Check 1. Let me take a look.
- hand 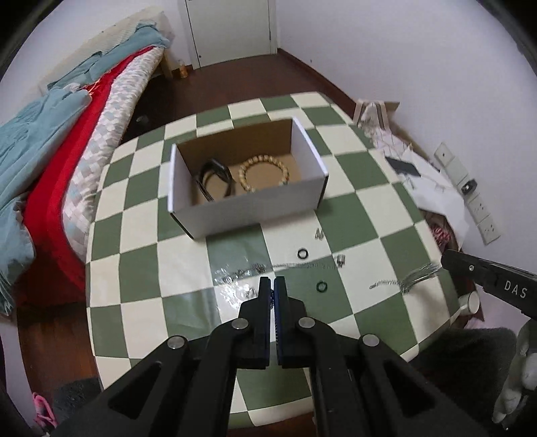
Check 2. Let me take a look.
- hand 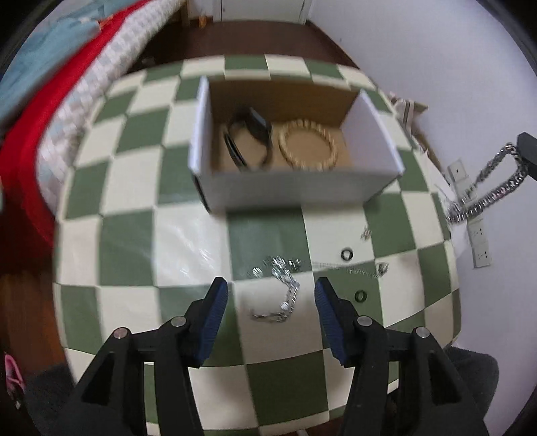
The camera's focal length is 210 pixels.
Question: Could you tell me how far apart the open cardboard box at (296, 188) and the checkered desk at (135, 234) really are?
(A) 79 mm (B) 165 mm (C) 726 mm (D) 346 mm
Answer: B

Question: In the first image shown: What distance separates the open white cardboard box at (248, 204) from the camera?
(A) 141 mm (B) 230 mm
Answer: B

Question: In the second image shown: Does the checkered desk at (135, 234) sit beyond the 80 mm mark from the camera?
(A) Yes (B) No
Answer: A

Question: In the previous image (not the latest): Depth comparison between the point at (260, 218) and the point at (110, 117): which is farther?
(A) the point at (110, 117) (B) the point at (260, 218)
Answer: A

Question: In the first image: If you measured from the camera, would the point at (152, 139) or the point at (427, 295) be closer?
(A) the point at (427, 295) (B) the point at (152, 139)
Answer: A

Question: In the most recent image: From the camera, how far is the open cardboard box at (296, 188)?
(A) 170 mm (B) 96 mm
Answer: A

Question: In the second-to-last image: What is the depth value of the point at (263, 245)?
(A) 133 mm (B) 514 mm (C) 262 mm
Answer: C

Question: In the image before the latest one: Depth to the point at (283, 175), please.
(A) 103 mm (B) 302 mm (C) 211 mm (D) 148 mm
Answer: B

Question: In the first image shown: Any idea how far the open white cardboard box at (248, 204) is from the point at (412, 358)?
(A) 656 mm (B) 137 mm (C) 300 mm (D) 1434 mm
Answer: C

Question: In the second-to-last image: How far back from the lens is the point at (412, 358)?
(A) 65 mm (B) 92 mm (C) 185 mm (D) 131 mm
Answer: C

